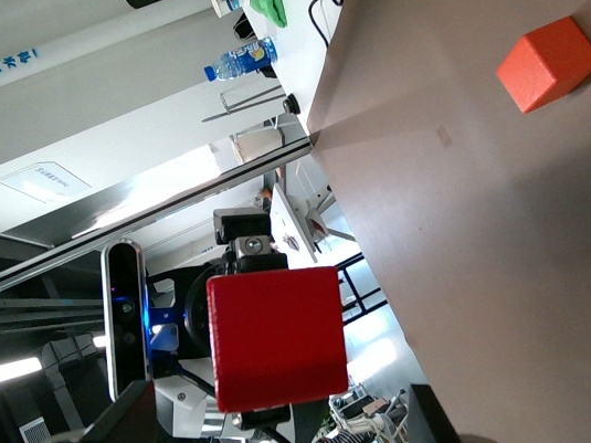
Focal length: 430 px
Operator: What depth does the camera see the spot at (164, 92) at (inches)?
Robot: 102.0
Operator: please estimate depth for the spot at (246, 285)
In inches, please.
Robot: 8.0
Operator: distance from the spot at (535, 359) to the spot at (484, 153) (inches)?
Robot: 12.9
Operator: please estimate depth for the spot at (535, 359)
In inches, please.
Robot: 24.2
Operator: Between the spot at (338, 175) and the spot at (465, 114), what's closest to the camera?
Robot: spot at (465, 114)
Operator: Where along the depth axis is the spot at (338, 306), counting from the camera (inches)?
Robot: 8.2
Operator: depth of the spot at (484, 153)
In inches, please.
Robot: 21.0
